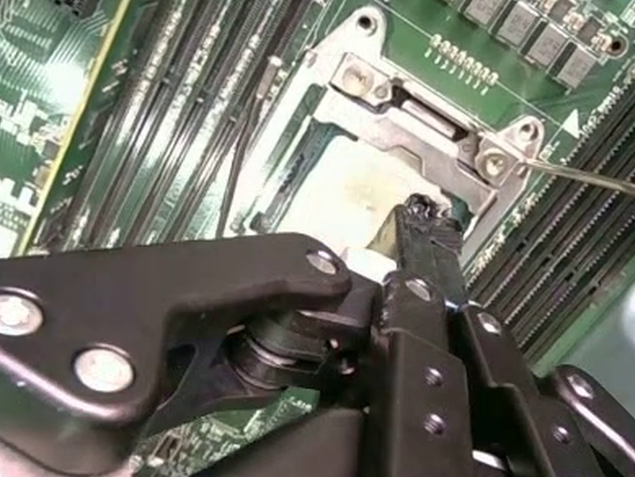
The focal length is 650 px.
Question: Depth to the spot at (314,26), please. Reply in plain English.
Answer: The distance from the camera to the spot at (314,26) is 7.0 in.

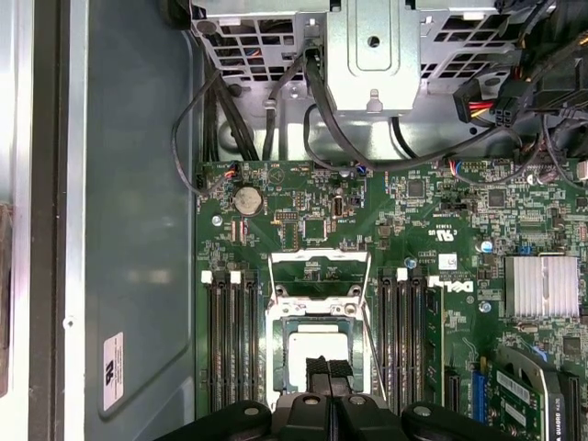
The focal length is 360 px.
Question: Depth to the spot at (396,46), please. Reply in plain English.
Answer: The distance from the camera to the spot at (396,46) is 7.3 in.

